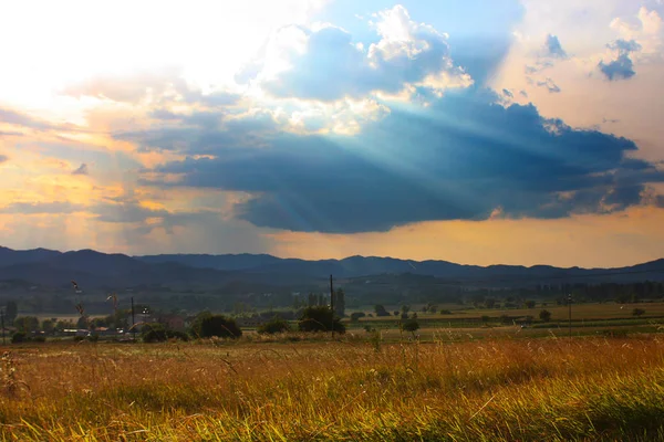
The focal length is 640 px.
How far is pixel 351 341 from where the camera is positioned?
563 inches

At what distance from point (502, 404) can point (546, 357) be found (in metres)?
5.32

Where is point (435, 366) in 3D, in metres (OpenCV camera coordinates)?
(1.64, 2.31, 10.14)

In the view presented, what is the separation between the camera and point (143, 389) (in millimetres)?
9820

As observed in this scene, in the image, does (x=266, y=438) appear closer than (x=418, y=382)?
Yes

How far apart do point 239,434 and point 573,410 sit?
3.21 metres

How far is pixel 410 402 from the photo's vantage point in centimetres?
710

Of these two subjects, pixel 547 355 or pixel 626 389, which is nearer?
pixel 626 389

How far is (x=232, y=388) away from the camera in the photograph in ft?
30.8

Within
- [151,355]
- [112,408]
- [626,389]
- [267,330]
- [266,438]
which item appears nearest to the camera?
[266,438]

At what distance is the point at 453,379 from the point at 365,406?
2432mm

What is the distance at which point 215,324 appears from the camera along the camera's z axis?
250ft

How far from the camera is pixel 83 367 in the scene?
39.1 ft

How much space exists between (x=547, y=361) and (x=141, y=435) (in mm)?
7093

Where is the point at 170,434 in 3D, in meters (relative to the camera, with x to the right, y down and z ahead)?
(-1.40, 1.86, 5.55)

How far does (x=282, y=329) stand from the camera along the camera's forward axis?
67.9 metres

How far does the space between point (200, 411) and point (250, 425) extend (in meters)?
3.03

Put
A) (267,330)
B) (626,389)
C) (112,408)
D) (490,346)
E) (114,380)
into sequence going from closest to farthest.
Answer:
(626,389)
(112,408)
(114,380)
(490,346)
(267,330)

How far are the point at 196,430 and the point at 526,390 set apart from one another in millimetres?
3946

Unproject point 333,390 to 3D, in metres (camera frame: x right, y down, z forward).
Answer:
(0.02, 2.26, 8.50)

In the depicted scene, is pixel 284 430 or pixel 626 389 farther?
pixel 626 389

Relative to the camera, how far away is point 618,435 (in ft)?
18.6

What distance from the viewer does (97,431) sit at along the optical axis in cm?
682
